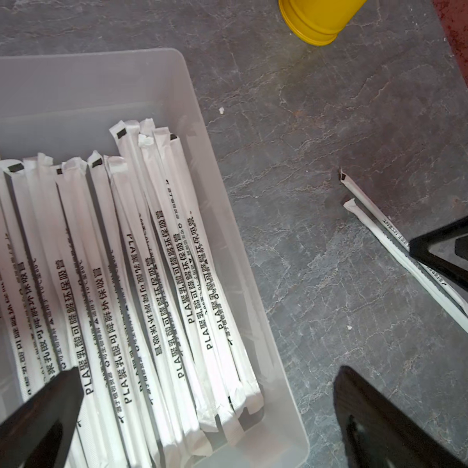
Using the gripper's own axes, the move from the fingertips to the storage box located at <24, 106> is 0.140 m left, 0.078 m up and 0.161 m forward.
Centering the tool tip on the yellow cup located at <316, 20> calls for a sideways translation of 0.131 m right.
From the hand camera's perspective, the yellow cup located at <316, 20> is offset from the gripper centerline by 0.157 m up.
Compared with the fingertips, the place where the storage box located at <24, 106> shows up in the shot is higher.
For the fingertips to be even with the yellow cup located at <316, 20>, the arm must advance 0.320 m.
